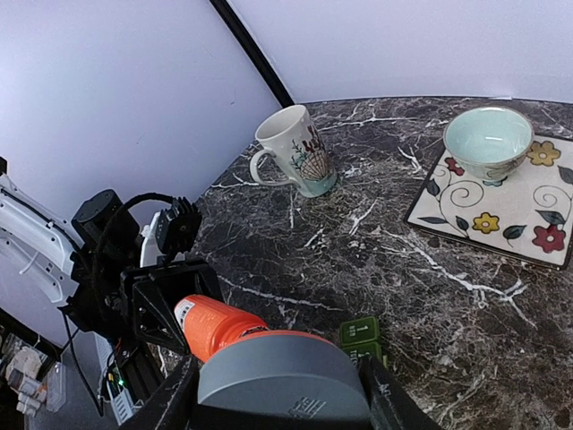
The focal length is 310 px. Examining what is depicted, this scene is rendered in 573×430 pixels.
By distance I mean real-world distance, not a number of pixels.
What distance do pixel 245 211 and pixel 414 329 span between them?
0.406 m

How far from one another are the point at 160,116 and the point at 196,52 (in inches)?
8.20

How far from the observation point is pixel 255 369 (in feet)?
0.215

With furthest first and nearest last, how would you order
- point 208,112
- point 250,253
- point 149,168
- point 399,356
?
point 208,112
point 149,168
point 250,253
point 399,356

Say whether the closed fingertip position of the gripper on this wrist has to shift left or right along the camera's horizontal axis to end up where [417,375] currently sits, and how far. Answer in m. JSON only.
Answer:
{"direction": "right", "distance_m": 0.134}

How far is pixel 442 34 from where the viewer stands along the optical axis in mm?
446

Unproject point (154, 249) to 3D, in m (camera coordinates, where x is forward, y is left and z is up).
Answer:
(0.297, 0.127, -0.035)

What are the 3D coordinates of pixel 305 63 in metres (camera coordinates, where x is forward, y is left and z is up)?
(0.755, -0.075, 0.409)

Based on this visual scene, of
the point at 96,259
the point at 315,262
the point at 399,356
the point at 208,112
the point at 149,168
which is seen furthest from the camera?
the point at 208,112

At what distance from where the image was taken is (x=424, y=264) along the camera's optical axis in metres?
0.326

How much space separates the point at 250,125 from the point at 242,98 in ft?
0.280

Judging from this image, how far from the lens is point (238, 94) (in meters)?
0.846

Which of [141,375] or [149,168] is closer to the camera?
[141,375]

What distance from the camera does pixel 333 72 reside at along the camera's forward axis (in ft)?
2.358

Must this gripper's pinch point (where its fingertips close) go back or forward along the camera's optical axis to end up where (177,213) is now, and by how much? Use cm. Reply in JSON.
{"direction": "forward", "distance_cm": 16.6}

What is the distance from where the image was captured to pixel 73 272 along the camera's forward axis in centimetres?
34.9

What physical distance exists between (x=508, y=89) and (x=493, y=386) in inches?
20.09

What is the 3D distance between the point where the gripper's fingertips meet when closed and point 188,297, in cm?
18.6

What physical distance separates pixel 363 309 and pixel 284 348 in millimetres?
288

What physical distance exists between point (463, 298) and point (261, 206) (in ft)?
1.326

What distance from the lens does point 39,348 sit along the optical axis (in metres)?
0.591

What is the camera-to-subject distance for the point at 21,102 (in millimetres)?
502

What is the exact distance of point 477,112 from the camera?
33.7cm

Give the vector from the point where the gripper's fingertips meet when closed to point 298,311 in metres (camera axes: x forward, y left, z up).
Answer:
(0.287, -0.026, -0.071)

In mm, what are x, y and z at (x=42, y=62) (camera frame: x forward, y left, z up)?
(508, 551, 359)

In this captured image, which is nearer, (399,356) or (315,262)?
(399,356)
